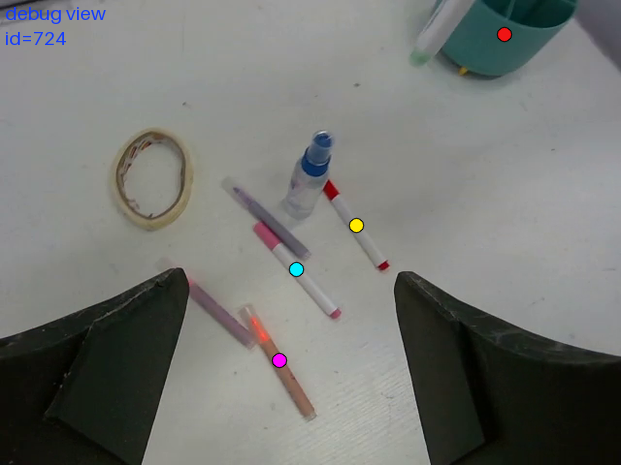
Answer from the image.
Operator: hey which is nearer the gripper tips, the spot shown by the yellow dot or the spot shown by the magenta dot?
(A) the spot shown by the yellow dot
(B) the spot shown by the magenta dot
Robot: (B) the spot shown by the magenta dot
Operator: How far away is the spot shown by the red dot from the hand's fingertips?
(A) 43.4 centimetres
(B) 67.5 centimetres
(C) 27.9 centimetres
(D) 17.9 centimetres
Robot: (A) 43.4 centimetres
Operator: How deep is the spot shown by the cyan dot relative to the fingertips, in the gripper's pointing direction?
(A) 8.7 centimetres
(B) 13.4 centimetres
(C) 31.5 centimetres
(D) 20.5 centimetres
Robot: (B) 13.4 centimetres
